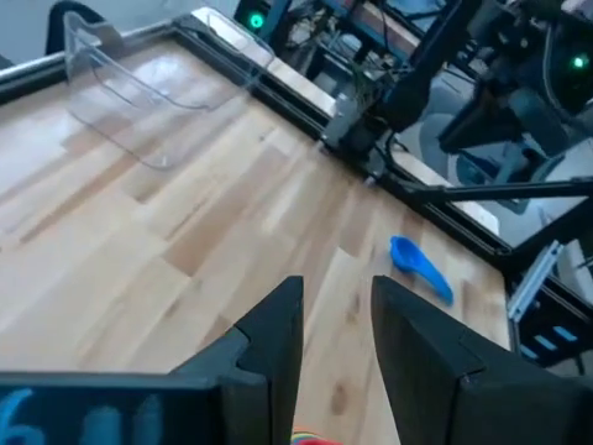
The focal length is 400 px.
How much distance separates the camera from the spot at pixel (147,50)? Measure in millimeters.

around 627 mm

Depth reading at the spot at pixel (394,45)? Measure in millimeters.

around 1556 mm

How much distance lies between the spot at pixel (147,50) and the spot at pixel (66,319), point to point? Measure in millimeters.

around 456 mm

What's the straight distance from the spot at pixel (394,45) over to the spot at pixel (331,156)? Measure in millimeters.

around 1087 mm

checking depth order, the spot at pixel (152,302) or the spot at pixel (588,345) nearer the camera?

the spot at pixel (152,302)

